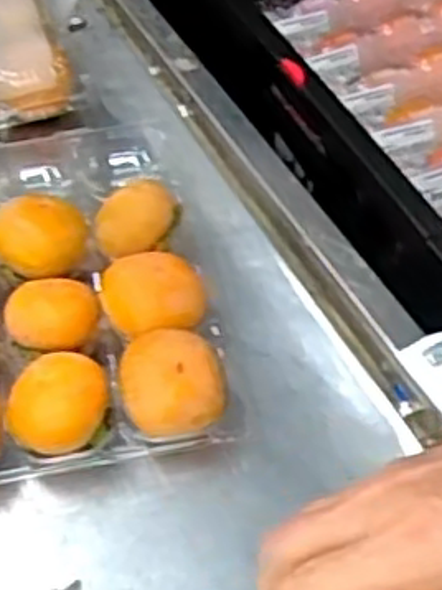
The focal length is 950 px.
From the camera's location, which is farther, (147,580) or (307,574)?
(147,580)

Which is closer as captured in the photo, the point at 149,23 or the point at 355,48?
the point at 149,23

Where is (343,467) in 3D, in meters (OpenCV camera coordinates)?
(0.057, 0.080, 0.455)

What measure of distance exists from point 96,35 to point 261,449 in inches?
13.61

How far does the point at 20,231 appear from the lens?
492mm

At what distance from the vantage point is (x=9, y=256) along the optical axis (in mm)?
489

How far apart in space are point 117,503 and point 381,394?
5.43 inches

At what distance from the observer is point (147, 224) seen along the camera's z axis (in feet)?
1.649

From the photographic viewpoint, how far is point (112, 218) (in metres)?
0.506

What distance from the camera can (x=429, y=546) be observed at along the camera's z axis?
31.9 cm

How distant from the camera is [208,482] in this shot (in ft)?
1.493

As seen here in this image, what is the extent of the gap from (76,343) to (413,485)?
19.4 centimetres

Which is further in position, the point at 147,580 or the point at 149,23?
the point at 149,23

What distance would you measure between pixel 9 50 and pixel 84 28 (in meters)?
0.102

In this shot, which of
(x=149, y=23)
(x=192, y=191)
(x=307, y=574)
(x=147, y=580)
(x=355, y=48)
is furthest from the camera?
(x=355, y=48)

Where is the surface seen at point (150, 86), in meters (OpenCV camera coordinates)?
(-0.047, -0.140, 0.633)

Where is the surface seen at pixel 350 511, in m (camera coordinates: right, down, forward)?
(0.045, 0.075, 0.341)

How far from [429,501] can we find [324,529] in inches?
1.55

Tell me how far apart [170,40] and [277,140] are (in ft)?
0.483

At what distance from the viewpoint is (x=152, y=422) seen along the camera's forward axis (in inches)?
17.27

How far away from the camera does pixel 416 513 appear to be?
0.326 metres

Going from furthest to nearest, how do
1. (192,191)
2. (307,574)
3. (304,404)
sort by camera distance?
(192,191) > (304,404) > (307,574)

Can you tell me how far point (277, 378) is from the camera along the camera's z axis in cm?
48.7
